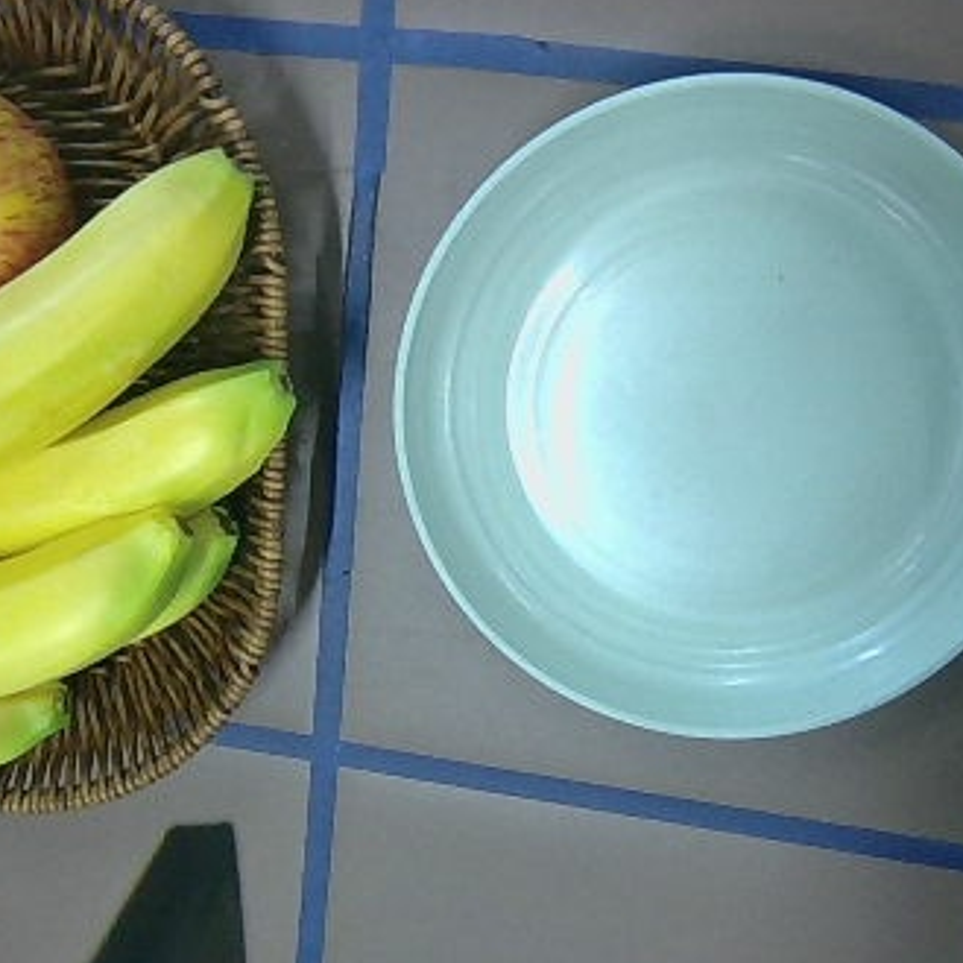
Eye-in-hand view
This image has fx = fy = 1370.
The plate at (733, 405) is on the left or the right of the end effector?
The answer is right.
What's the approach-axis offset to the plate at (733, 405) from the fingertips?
Looks like 26.6 centimetres.
